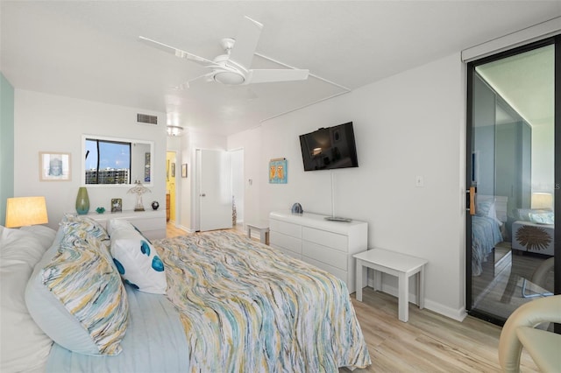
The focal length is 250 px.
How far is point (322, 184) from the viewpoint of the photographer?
3801 millimetres

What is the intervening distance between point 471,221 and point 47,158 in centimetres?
524

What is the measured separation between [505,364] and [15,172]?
16.7 feet

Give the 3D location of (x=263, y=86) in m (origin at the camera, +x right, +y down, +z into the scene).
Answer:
(-0.22, -1.29, 3.15)

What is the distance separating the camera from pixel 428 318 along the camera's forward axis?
7.93 ft

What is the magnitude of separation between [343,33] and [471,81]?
1.42 m

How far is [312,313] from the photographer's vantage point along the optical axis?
1572 millimetres

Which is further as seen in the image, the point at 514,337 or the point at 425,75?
the point at 425,75

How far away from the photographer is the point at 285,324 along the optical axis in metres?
1.47

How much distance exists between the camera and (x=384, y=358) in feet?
6.15

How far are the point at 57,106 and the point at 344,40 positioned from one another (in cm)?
390

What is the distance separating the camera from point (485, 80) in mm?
2371

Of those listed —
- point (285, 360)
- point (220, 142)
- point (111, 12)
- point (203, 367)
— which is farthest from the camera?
point (220, 142)

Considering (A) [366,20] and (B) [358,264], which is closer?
(A) [366,20]

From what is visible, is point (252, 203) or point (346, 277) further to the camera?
point (252, 203)

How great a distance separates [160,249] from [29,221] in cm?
147

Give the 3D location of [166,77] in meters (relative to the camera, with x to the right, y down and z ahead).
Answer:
(-1.32, -1.26, 2.82)

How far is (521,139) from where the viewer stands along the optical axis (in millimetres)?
2160

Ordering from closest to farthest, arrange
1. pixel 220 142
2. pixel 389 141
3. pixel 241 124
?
pixel 389 141
pixel 241 124
pixel 220 142

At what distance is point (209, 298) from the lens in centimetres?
149

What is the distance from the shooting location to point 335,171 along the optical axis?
3.58 metres

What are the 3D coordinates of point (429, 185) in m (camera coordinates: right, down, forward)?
(1.56, -0.01, 2.58)

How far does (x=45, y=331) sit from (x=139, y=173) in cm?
349
